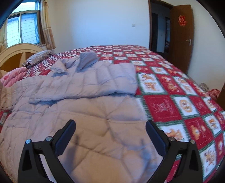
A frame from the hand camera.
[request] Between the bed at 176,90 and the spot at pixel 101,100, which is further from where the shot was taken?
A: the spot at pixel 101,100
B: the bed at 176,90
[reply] B
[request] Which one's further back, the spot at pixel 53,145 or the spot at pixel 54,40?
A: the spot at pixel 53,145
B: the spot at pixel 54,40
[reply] B
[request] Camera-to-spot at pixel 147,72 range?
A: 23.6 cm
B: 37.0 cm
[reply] B
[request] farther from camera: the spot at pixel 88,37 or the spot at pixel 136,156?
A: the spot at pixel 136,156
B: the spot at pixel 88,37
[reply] B
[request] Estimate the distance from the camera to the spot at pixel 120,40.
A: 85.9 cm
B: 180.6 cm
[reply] B
